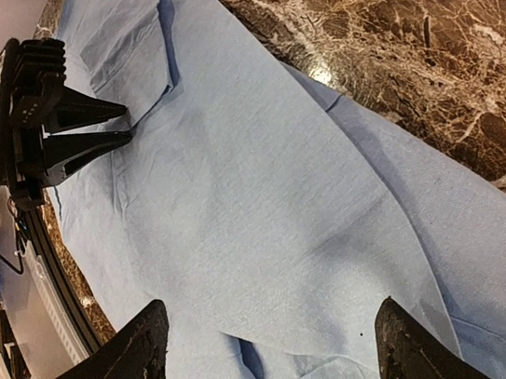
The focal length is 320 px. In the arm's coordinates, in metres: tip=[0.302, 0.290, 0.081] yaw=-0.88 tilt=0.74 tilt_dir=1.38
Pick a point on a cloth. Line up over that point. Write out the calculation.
Cloth: pixel (264, 206)
Going straight down, the gripper lands at: (325, 281)
Offset right in the image: about -0.033 m
Offset up in the image: about 0.034 m
Image right, in the arm's axes = (cos(yaw), sin(yaw)) = (cos(-0.88), sin(-0.88)) = (0.637, -0.771)
Image up, in the arm's axes = (-sin(yaw), cos(yaw)) = (0.771, 0.637)
Move = offset right * image right + offset up * image up = -0.033 * (0.637, -0.771) + 0.034 * (0.771, 0.637) = (0.005, 0.047) m
Goal = tip + move = (0.302, 0.290) + (0.005, 0.047) = (0.307, 0.337) m
Distance to move = sqrt(0.005^2 + 0.047^2) = 0.047 m
Already lined up (within 0.02 m)? 0.047 >= 0.02, so no
